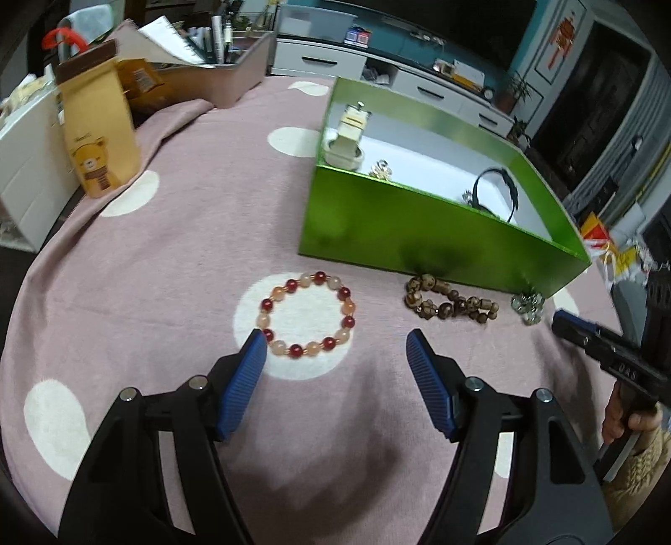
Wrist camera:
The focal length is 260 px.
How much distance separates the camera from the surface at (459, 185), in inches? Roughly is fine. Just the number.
11
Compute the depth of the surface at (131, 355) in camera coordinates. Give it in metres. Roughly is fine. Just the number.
0.11
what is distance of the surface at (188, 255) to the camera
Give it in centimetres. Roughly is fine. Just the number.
15
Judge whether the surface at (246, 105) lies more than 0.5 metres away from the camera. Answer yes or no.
no
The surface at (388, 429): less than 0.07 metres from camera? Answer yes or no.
no
